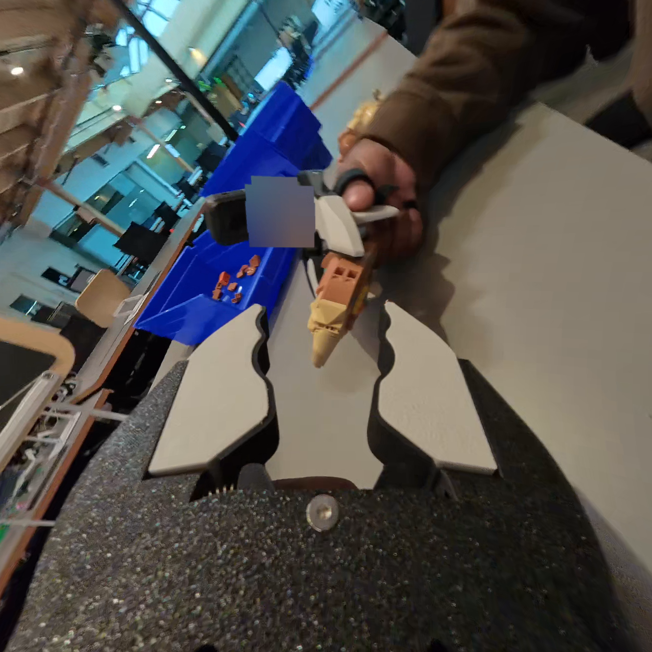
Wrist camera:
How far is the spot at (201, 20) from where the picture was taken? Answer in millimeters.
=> 4562 millimeters
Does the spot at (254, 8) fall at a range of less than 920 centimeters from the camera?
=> yes
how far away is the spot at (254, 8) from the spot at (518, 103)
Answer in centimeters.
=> 642.8 centimeters
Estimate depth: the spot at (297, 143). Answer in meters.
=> 0.632 meters
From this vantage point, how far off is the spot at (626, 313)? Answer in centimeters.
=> 15.2 centimeters
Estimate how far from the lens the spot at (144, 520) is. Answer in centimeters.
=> 5.2 centimeters
